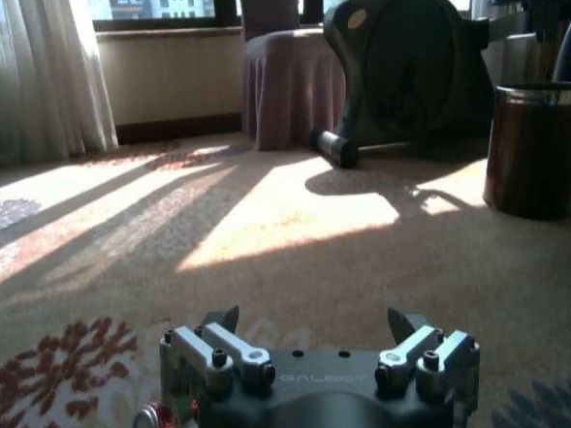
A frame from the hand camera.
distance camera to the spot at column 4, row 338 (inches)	22.9
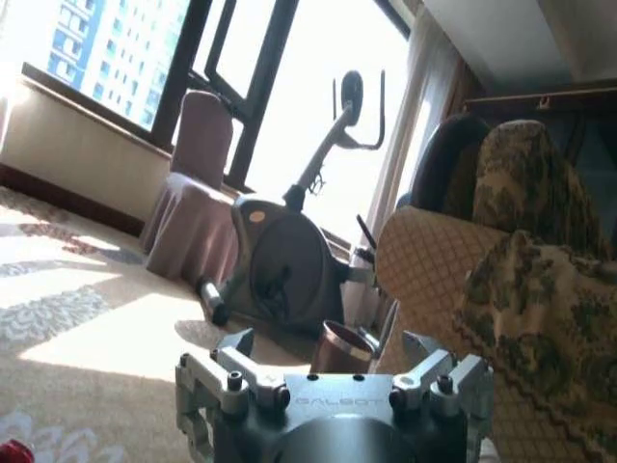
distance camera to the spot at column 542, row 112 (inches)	100.5
